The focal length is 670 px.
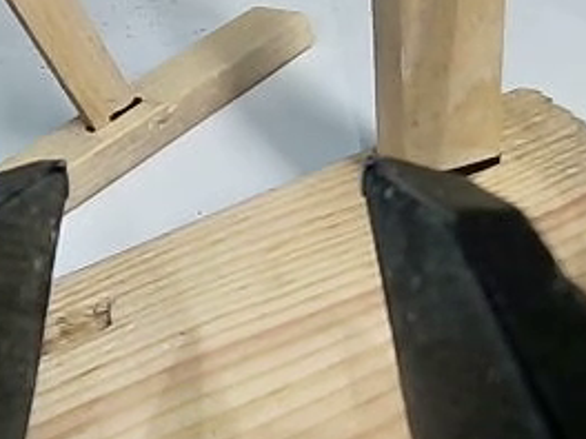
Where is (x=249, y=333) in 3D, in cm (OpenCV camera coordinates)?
(-1.2, 3.1, 18.9)

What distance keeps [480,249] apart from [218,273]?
5.48 inches

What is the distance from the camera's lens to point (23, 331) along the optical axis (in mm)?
85

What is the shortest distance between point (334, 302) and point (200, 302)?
0.040m

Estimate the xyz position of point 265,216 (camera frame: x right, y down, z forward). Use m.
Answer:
(-0.009, -0.001, 0.221)

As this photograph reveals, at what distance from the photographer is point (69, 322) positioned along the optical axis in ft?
0.679

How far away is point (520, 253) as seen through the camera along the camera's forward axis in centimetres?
7.5

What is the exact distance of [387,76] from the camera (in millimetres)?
206

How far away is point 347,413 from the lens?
0.166 m

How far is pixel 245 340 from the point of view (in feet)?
0.617

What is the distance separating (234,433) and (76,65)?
17.0 cm

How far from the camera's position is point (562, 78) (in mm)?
270

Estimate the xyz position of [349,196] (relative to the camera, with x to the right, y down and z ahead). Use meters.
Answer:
(0.018, -0.008, 0.220)

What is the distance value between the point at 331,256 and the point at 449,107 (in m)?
0.057

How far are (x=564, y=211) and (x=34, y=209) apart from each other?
0.156 metres

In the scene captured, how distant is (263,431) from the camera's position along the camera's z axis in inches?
6.62

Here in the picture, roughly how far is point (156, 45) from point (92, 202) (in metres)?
0.124

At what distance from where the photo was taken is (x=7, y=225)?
3.17 inches
